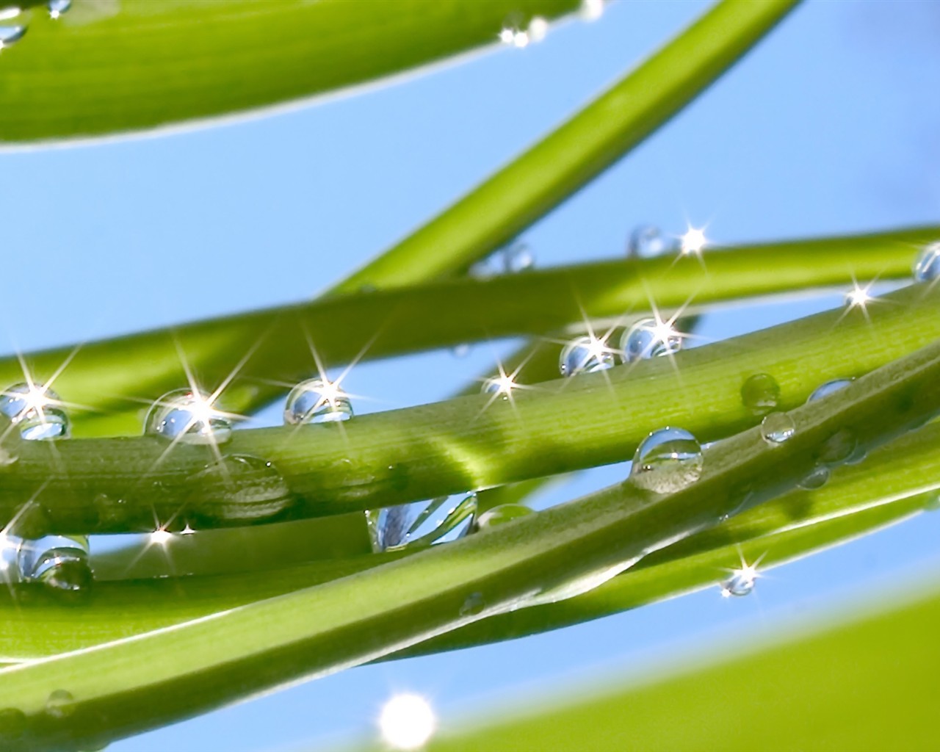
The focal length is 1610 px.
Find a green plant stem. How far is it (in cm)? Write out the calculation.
Location: (435, 319)
Opposite edges: (0, 378), (934, 233)
Apparent size = √((934 − 0)² + (378 − 233)²) = 945 px
True size ≈ 4.3 cm
Depth = focal length × true size ÷ apparent size = 1610 × 4.3 ÷ 945 = 7.3 cm
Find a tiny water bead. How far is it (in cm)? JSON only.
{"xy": [421, 523], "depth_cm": 6.4}
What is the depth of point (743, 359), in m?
0.059
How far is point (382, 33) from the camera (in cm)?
7.2
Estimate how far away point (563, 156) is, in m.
0.081
